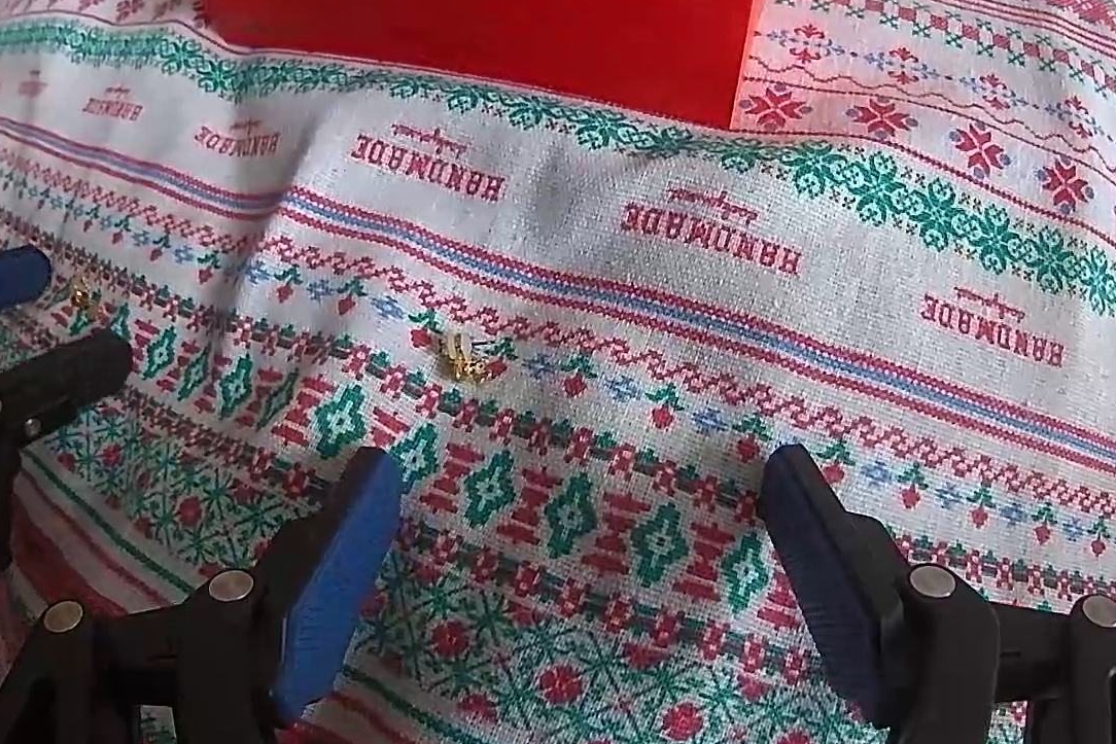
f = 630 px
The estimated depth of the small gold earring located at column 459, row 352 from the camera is 13.7 centimeters.
